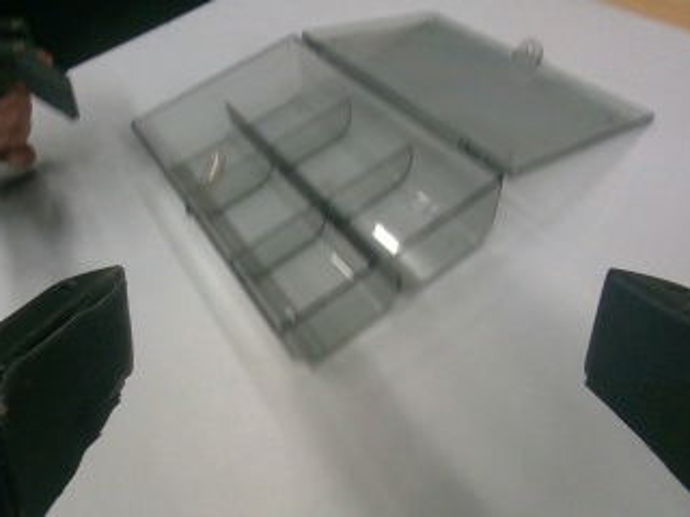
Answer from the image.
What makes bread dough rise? Yeast, which produces gas
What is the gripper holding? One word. Nothing
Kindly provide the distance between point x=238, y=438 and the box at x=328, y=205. Roughly 129 mm.
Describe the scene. An open, see-through plastic container with several compartments and a hinged lid lies on a white surface. Dark gripper jaws show at the left and right edges. At the upper left, part of a hand is visible next to a dark object.
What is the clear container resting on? A white surface
